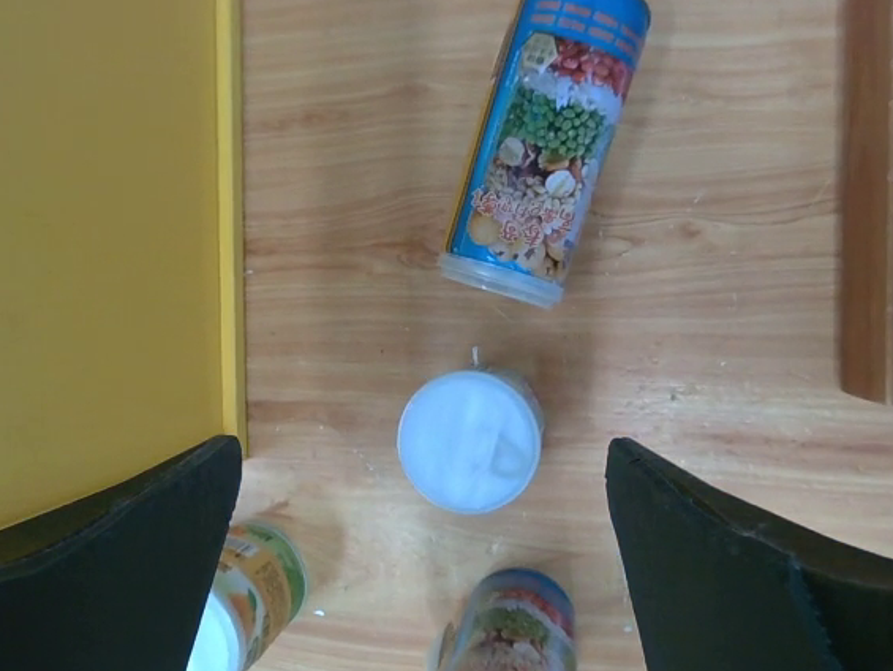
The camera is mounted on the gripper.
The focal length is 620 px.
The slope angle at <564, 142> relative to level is 7 degrees.
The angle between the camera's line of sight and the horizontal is 78 degrees.
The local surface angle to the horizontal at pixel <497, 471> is 2 degrees.
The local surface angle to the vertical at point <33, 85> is 1 degree.
